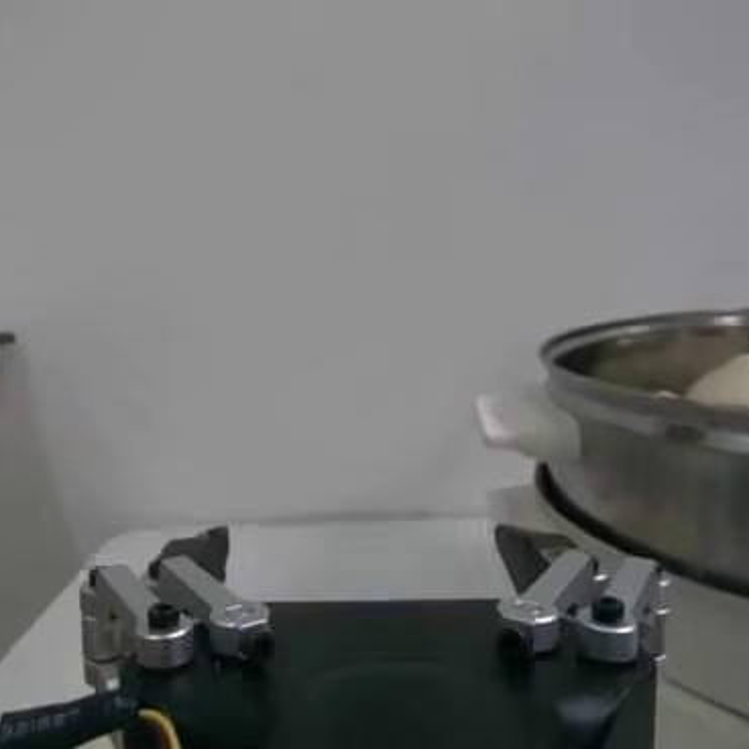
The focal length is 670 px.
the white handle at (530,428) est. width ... 4.5 cm
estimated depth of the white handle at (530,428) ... 32.4 cm
